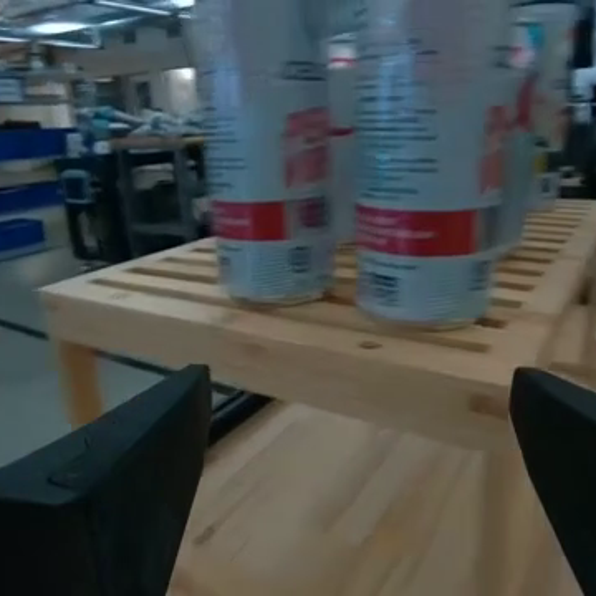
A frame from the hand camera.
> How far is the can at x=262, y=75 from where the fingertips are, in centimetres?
15.0 cm
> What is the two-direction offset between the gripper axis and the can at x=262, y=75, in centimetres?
left: 3.5 cm; up: 6.8 cm
